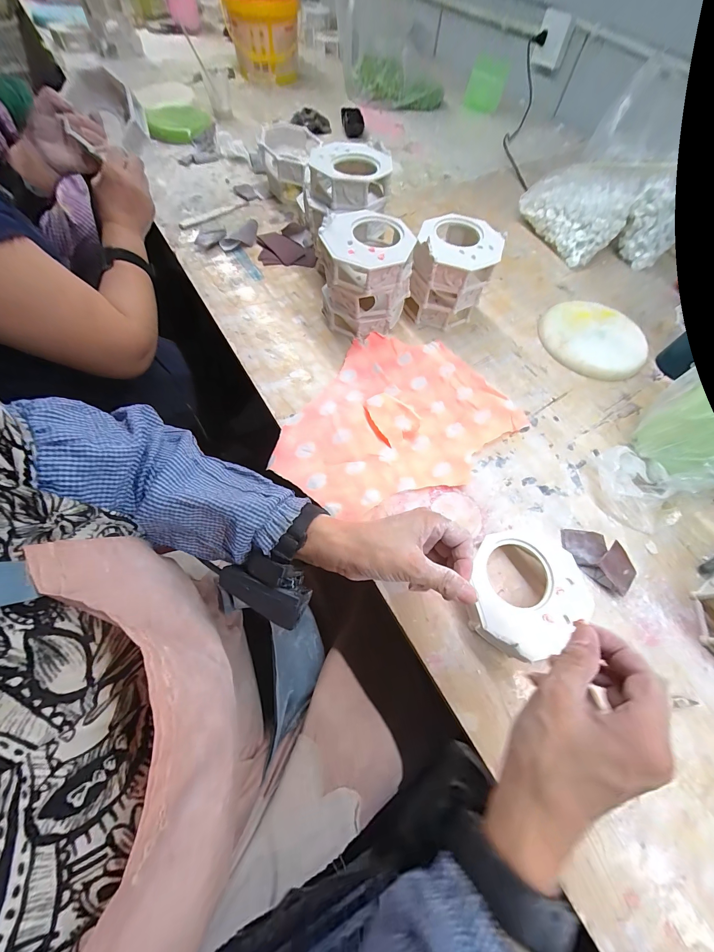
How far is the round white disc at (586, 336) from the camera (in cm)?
51.3
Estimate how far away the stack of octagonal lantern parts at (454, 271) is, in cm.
48.1
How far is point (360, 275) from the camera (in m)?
0.400
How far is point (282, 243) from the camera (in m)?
0.556
